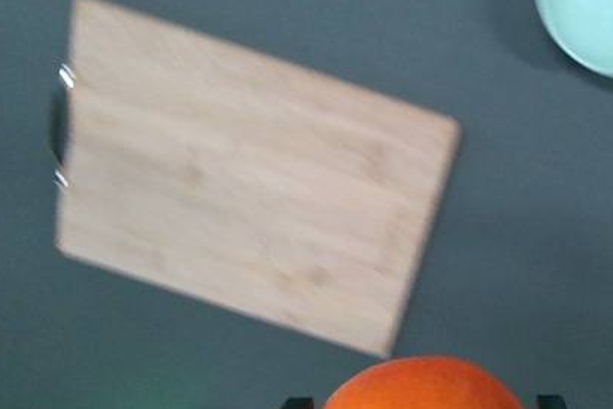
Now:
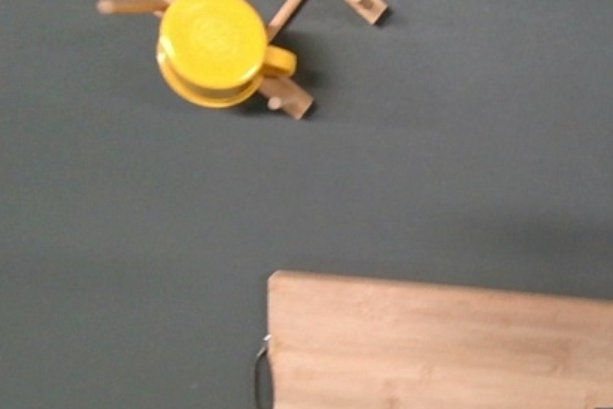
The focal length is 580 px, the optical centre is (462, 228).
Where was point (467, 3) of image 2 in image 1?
out of view
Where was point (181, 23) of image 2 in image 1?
out of view
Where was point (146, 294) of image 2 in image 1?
out of view
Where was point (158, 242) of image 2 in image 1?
out of view
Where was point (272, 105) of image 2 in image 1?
out of view
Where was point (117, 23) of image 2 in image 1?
out of view
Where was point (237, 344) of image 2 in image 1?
[38, 73]
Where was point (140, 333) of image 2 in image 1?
out of view
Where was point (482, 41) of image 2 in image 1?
out of view
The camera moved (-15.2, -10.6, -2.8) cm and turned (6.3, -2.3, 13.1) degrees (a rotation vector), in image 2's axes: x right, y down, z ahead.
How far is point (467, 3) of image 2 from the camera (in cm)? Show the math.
In image 1: out of view, so can't triangulate
Estimated depth ≈ 47.1 cm
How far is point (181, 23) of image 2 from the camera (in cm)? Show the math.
In image 1: out of view, so can't triangulate
Estimated depth ≈ 37.5 cm
